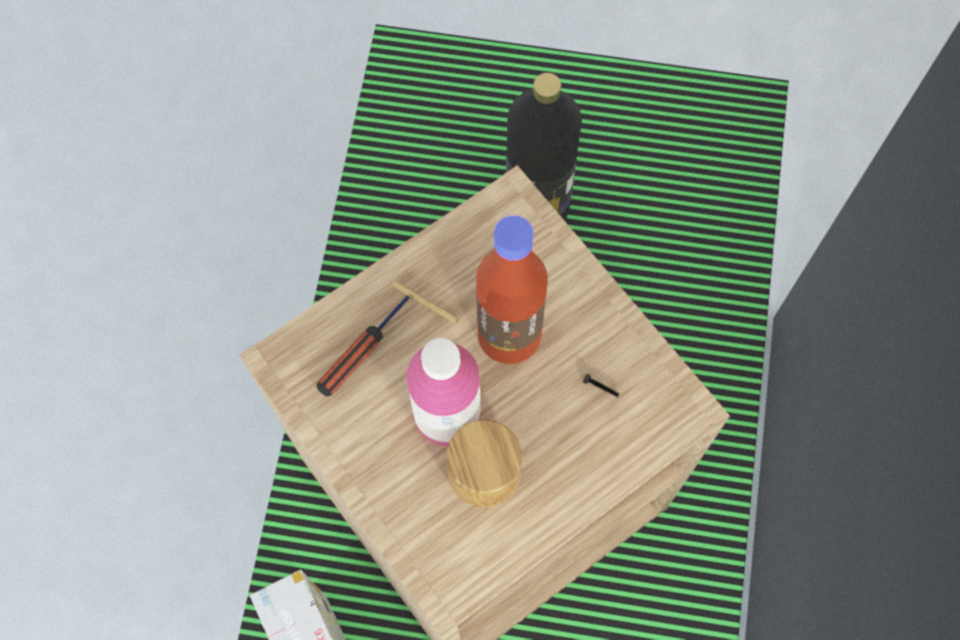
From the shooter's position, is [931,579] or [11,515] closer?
[931,579]

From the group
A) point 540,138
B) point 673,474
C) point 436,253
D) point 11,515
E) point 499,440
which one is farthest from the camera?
point 11,515

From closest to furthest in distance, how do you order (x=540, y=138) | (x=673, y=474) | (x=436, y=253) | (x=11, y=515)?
(x=436, y=253) < (x=673, y=474) < (x=540, y=138) < (x=11, y=515)

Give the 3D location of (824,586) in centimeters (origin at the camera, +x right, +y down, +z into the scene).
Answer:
(50.7, 39.2, 181.6)

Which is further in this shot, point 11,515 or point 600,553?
point 11,515

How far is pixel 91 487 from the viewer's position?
2.484 meters

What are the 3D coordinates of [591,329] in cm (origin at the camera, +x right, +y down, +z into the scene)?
(10.4, 0.9, 115.6)

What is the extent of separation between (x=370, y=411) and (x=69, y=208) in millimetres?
1786

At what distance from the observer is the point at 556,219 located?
1194 mm

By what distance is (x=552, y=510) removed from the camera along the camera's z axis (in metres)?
1.098

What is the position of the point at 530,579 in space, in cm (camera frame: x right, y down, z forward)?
(5.2, 26.9, 128.0)

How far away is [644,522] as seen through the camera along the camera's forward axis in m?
1.506

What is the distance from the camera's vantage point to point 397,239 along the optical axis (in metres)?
1.655

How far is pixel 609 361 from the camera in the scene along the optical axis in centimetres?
114.5

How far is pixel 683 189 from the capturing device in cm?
167.7

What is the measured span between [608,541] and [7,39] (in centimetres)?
204.8

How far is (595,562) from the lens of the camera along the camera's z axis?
1495 mm

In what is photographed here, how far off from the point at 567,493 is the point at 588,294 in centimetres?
19.2

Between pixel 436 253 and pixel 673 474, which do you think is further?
pixel 673 474

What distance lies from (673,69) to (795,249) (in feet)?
3.326

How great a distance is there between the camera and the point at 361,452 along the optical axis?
1.117 metres

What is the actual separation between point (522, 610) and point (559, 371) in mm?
445

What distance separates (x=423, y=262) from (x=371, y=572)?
0.493 meters
